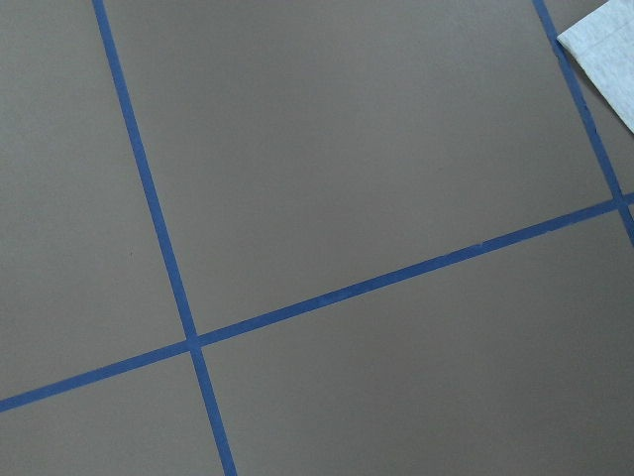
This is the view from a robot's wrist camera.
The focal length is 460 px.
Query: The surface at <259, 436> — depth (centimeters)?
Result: approx. 39.7 cm
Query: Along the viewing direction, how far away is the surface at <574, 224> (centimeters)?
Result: approx. 41.4 cm
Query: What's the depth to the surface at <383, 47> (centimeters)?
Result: approx. 43.5 cm
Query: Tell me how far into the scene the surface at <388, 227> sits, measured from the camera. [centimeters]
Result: approx. 41.6 cm
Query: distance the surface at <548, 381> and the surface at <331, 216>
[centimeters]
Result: approx. 23.7 cm
